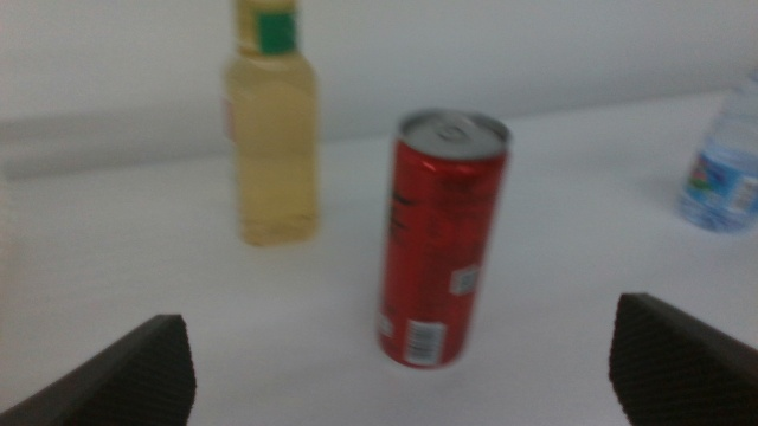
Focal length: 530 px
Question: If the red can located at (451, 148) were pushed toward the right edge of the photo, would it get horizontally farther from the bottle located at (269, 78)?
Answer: Yes

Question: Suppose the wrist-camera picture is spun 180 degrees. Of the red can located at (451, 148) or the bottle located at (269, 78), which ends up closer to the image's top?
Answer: The red can

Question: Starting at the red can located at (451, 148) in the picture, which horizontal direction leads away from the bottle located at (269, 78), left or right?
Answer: Right

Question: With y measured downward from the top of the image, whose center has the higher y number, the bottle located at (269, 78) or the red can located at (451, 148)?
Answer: The red can

